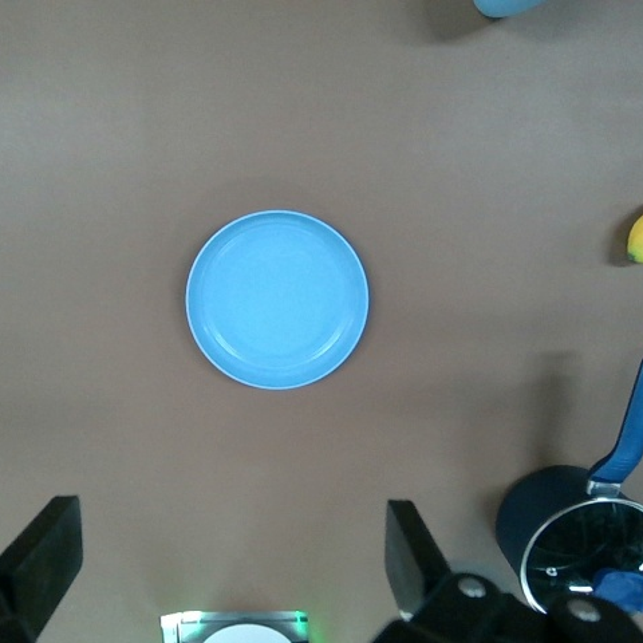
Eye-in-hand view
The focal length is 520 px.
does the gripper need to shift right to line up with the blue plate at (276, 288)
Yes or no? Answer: yes
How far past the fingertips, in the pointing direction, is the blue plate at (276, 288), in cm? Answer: Roughly 42.4 centimeters ahead of the tips.
